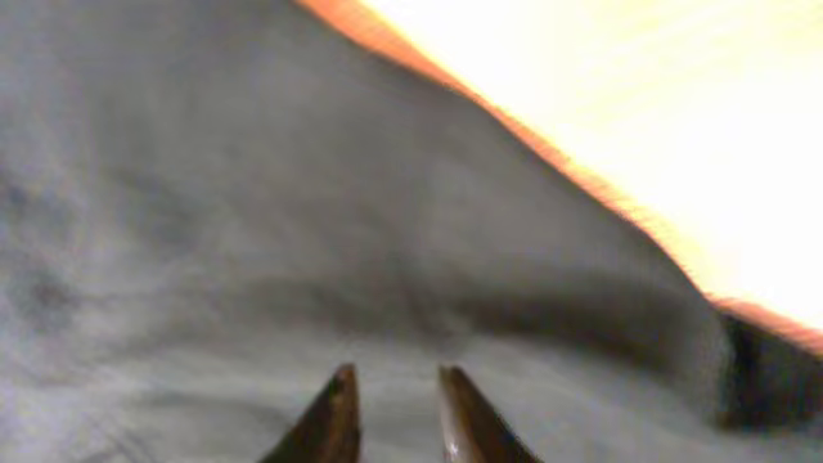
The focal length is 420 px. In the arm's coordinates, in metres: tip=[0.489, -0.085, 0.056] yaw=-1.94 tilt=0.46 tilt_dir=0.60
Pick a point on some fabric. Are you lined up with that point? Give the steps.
Fabric: at (280, 217)
Spot straight below the gripper: (474, 297)
Offset right in the image: about -0.088 m
Offset up in the image: about 0.024 m
Image right, in the arm's axes = (cos(yaw), sin(yaw)) = (cos(-1.94), sin(-1.94)) = (-0.361, -0.933)
Image up, in the arm's axes = (-sin(yaw), cos(yaw)) = (0.933, -0.361)
Move = offset right * image right + offset up * image up = -0.088 * (-0.361, -0.933) + 0.024 * (0.933, -0.361) = (0.054, 0.073) m
Target = tip + move = (0.489, -0.085) + (0.054, 0.073) = (0.543, -0.012) m
Distance to move = sqrt(0.054^2 + 0.073^2) = 0.091 m
Lined up (within 0.02 m)? 0.091 >= 0.02, so no
